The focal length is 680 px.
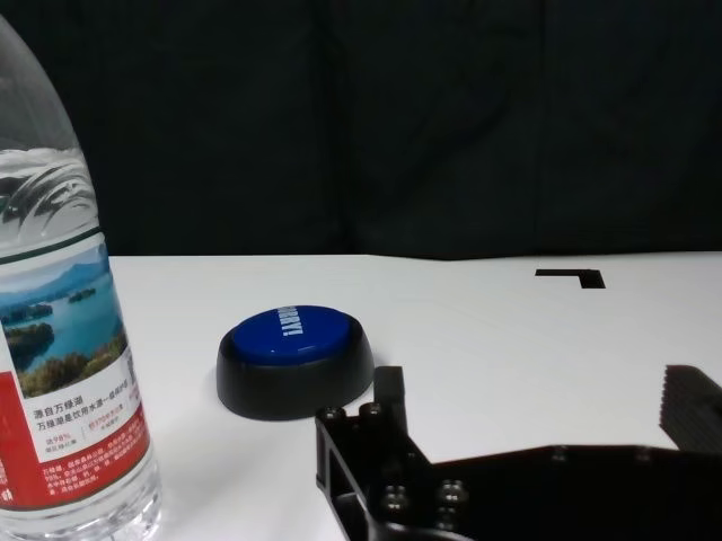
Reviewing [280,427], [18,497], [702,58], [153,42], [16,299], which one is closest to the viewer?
[16,299]

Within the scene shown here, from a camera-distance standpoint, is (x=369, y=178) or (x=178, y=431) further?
(x=369, y=178)

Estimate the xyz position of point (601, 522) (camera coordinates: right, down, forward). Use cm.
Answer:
(3.4, 3.6, 10.3)

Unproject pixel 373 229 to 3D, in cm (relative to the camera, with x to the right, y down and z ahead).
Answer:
(0.2, -4.4, 59.6)

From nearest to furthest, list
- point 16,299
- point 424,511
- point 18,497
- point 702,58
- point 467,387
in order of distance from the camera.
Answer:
point 424,511, point 16,299, point 18,497, point 467,387, point 702,58

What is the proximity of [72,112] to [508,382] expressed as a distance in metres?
0.439

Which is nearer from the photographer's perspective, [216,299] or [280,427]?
[280,427]

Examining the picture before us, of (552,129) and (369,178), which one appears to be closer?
(552,129)

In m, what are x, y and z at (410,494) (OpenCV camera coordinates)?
(0.006, 0.034, 0.109)

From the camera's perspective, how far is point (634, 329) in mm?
420

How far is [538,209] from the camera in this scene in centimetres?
54.0

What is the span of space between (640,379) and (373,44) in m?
0.319

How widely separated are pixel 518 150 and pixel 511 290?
0.111 m

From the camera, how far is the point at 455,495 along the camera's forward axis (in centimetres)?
10.6

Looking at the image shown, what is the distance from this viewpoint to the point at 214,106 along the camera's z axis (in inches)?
22.47

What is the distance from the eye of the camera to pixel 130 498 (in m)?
0.256

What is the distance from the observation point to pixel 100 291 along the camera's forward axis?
236mm

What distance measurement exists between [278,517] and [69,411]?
0.095 m

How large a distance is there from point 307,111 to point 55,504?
405 mm

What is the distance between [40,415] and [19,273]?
0.158 ft

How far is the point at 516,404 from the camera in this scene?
347 millimetres

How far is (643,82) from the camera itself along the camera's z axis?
48.5 centimetres

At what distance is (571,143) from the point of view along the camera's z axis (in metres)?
0.514
